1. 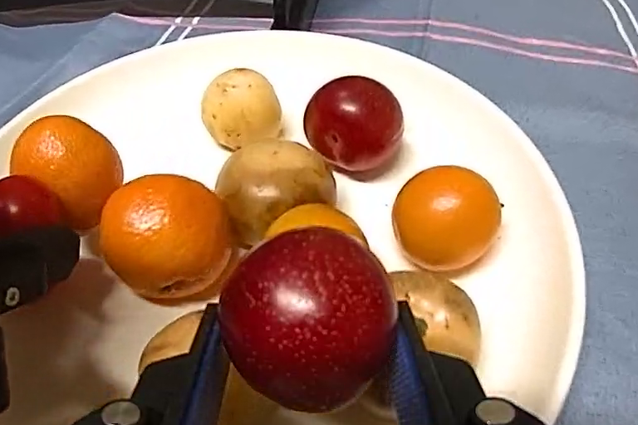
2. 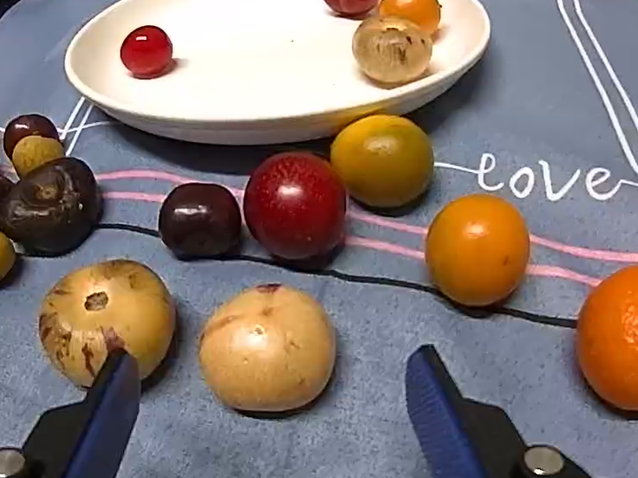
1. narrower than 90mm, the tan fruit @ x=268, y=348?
Yes
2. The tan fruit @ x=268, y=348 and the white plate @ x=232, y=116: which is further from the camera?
The white plate
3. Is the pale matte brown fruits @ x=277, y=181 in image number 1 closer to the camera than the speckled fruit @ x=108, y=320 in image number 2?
No
